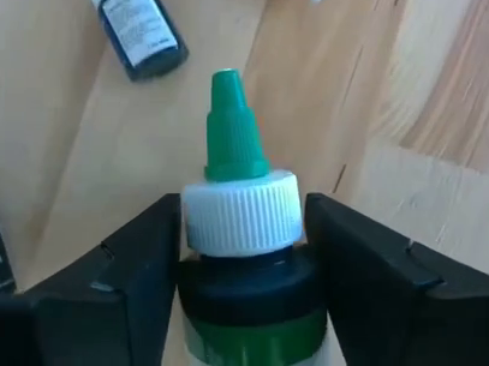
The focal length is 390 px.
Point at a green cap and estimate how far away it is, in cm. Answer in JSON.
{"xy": [238, 162], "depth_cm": 9.3}
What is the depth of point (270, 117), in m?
0.122
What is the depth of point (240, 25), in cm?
12.3
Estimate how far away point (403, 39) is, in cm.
12.4
